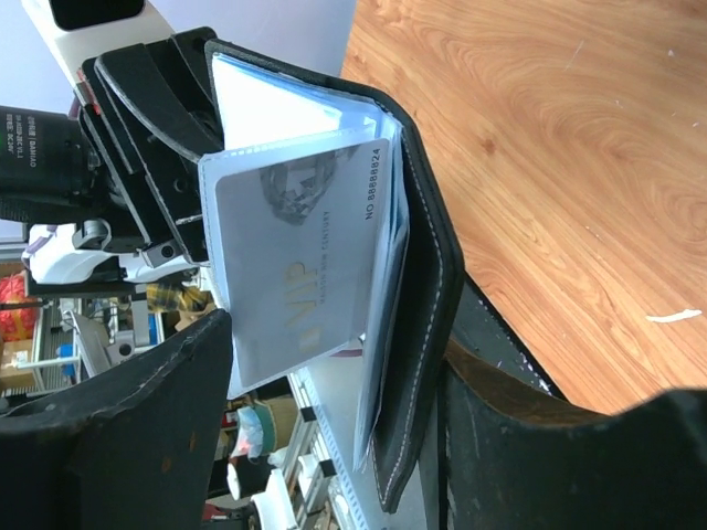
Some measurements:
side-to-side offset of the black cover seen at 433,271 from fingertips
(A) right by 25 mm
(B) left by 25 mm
(A)
